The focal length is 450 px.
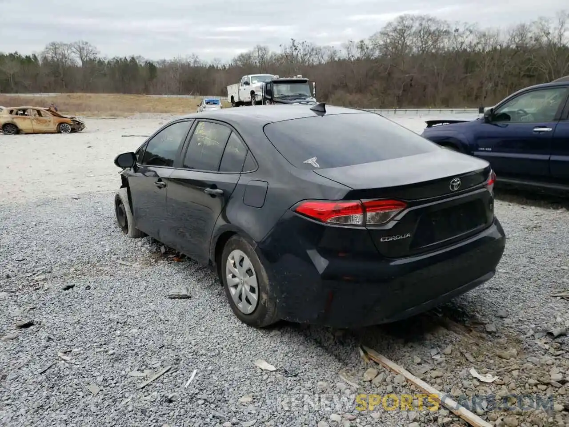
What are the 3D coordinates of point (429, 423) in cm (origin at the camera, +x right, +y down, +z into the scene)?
(78, 112, 243)

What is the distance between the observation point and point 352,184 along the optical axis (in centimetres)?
275

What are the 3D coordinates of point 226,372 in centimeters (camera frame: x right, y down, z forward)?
(-37, 103, 295)

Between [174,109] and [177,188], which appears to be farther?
[174,109]

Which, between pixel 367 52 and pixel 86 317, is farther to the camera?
pixel 367 52

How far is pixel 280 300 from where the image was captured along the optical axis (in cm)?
304

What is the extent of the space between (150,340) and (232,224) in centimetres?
104

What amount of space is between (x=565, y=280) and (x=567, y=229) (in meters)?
1.80

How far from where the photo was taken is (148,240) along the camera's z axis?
18.4ft

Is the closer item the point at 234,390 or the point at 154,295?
the point at 234,390

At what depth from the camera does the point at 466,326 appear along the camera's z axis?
3402 mm

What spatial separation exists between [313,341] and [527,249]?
2.99 metres

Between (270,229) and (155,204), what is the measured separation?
6.77 feet

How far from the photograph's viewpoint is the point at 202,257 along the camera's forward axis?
3887 millimetres

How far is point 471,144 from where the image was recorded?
24.3 feet

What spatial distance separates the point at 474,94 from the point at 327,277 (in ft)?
187

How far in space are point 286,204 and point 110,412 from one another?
5.22 ft

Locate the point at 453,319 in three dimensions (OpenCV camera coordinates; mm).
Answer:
(1304, 820, 3516)

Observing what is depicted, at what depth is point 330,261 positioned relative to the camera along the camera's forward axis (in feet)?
8.91

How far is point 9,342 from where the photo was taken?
11.0ft

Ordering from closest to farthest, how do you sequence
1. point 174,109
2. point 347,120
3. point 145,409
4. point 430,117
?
point 145,409 → point 347,120 → point 430,117 → point 174,109

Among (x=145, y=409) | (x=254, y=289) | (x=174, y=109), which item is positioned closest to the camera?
(x=145, y=409)

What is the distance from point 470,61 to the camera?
56.7 m
